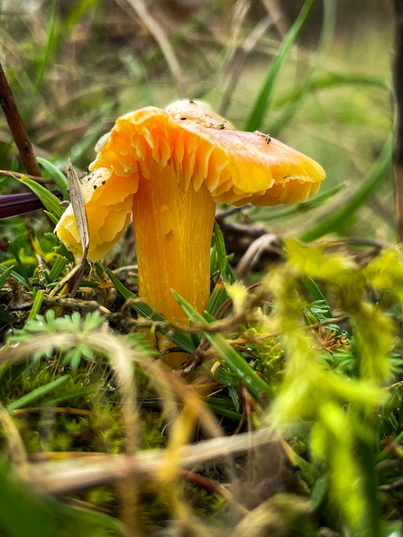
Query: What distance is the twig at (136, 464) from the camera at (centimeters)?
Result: Approximately 8.4 cm.
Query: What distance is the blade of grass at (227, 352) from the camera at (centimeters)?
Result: Approximately 10.8 cm.
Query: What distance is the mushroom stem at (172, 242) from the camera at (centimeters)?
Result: Approximately 13.2 cm.
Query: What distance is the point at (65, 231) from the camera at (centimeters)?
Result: Approximately 12.3 cm.
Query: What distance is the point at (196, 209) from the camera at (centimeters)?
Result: Approximately 13.3 cm.
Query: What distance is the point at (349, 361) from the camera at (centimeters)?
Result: Approximately 10.7 cm.
